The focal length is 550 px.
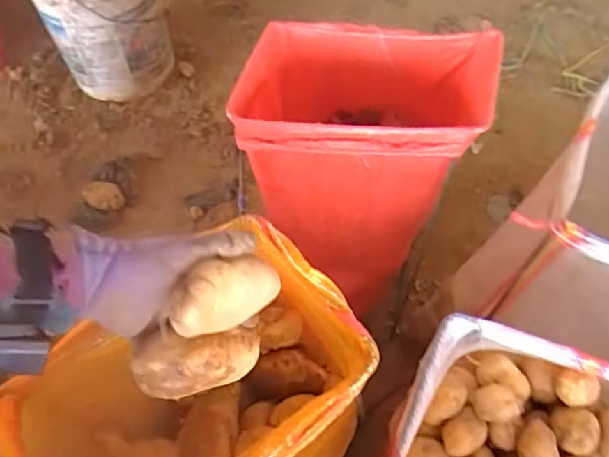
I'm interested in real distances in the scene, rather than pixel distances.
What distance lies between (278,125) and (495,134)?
0.903 m

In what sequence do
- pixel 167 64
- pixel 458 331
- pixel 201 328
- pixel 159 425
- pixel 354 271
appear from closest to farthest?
pixel 201 328 < pixel 458 331 < pixel 159 425 < pixel 354 271 < pixel 167 64

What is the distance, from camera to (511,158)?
1.356m

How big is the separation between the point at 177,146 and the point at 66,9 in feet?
1.246

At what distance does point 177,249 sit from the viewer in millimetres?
410

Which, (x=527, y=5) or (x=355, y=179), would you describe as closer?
(x=355, y=179)

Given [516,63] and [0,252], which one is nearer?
[0,252]

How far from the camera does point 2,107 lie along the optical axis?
142.3 centimetres

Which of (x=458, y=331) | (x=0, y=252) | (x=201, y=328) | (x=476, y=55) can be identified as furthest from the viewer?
(x=476, y=55)

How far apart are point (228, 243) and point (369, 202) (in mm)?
371

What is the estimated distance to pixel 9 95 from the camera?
56.81 inches

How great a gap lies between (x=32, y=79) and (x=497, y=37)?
4.053 ft

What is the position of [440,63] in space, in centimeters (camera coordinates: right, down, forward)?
(19.1, -23.3, 77.8)

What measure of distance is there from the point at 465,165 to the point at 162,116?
0.769m

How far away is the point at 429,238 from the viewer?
3.941ft

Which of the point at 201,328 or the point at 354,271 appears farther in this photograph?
the point at 354,271

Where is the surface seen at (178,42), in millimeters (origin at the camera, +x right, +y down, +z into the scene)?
(-336, -496, 1503)

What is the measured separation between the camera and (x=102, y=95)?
4.762 ft

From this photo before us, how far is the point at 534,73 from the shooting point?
148.3 centimetres

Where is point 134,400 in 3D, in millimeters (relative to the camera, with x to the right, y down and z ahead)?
(-195, 198, 644)

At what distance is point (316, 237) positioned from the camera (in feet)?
2.916

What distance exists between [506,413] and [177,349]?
0.338m

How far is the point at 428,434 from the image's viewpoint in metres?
0.583
